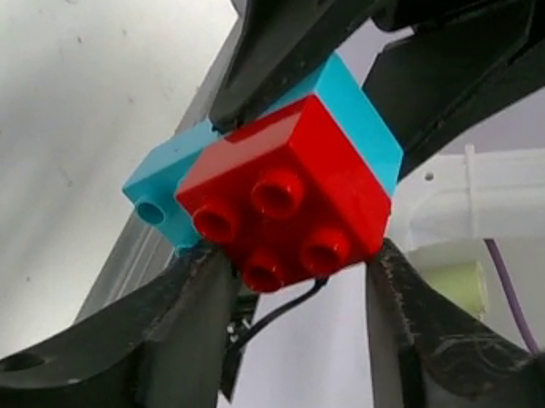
Input: Does a band rising from the image's bottom edge touch the small red plastic lego brick located at (280,191) before it touches the small teal brick located at (329,83)?
Output: Yes
Input: In top-left-origin pixel coordinates, would checking whether the y of the small red plastic lego brick located at (280,191) exceeds the y of the small teal brick located at (329,83) return true?
Output: Yes
